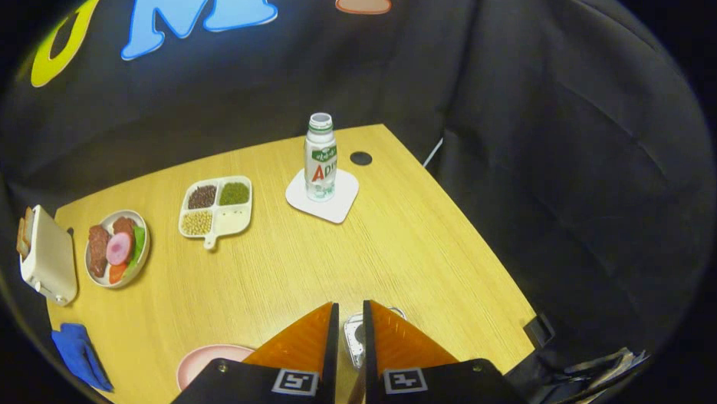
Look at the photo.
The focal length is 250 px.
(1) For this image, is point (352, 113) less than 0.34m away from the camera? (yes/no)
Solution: no
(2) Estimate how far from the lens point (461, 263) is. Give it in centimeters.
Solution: 46.7cm, roughly.
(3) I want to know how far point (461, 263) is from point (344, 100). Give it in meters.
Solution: They're about 0.566m apart.
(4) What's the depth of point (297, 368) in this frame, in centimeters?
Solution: 6.8cm or so.
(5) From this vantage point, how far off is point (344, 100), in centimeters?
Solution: Point (344, 100) sits about 65.7cm away.
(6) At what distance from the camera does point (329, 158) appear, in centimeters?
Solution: Roughly 45.8cm.
